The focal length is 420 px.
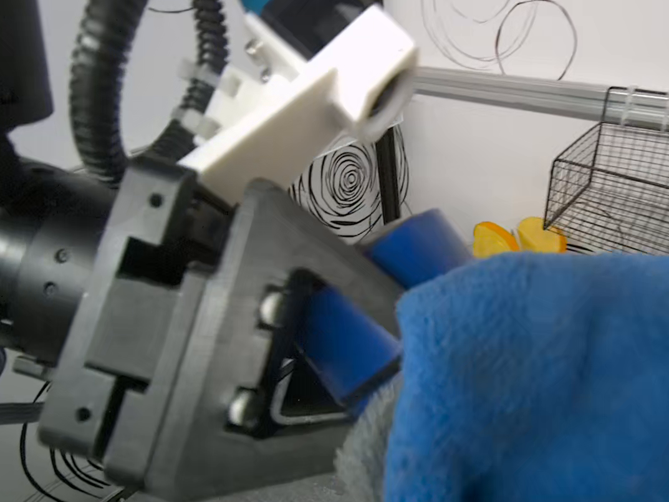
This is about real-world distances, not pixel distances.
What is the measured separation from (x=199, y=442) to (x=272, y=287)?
0.03m

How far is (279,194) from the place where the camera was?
0.324 ft

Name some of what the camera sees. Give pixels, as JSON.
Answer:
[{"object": "blue thermos", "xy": [346, 332]}]

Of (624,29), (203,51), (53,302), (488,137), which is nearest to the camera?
(53,302)

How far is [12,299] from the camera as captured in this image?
5.26 inches

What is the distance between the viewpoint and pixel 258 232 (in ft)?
0.32

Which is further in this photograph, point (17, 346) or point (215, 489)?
point (17, 346)

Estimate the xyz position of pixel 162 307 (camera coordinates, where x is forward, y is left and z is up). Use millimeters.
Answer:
(100, 36, -12)

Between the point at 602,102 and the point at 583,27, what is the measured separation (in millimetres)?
95

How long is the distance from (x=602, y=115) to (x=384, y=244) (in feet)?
1.81

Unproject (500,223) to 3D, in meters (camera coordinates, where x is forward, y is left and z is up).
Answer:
(0.743, -0.311, 0.048)

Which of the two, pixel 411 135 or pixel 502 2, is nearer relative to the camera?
pixel 502 2

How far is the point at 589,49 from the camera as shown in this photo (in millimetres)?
520

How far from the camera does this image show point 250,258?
9.7 centimetres

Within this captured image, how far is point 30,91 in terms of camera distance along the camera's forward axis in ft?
0.48

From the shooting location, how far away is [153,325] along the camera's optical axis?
0.10 meters

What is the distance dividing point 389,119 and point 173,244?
0.296ft

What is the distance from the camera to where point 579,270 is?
6.8cm
